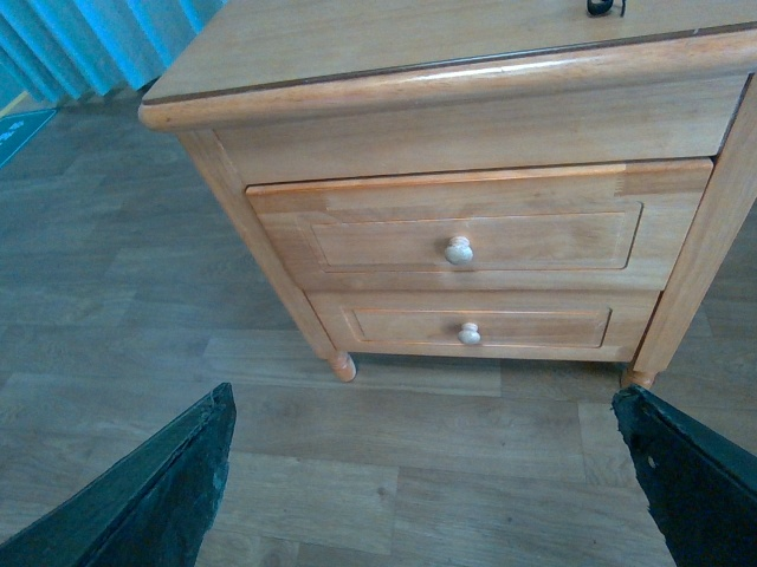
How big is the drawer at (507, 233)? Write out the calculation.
Actual span ≈ 37.0 cm
Endpoints: (275, 246), (690, 224)
Span in the image = √((690 - 275)² + (246 - 224)²) = 416 px
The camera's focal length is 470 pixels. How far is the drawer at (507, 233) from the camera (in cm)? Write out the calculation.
Depth = focal length × actual span / span in the image = 470 × 37.0 / 416 = 41.8 cm
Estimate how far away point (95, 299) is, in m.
1.01
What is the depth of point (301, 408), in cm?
73.8
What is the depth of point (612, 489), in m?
0.57
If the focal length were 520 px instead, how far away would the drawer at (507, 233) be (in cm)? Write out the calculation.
Depth = focal length × actual span / span in the image = 520 × 37.0 / 416 = 46.2 cm
